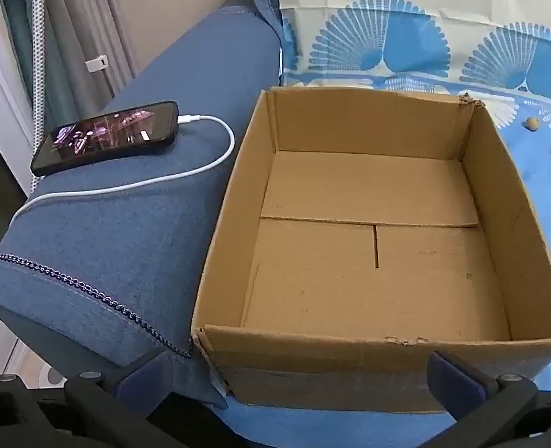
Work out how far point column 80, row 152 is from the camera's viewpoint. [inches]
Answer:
13.9 inches
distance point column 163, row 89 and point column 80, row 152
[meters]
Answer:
0.151 meters
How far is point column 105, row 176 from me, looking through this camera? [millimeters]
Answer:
337 millimeters
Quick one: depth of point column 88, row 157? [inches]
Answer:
13.8 inches
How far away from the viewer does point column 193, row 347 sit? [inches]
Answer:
12.7 inches
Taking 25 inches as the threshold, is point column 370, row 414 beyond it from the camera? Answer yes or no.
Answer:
no
